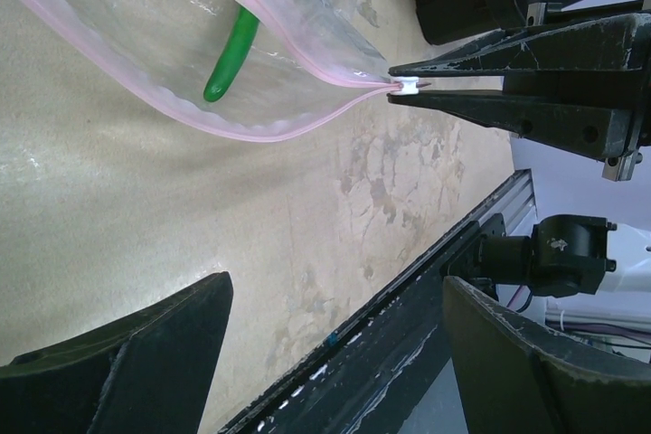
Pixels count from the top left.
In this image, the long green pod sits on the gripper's left.
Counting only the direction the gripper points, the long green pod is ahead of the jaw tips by 12 cm.
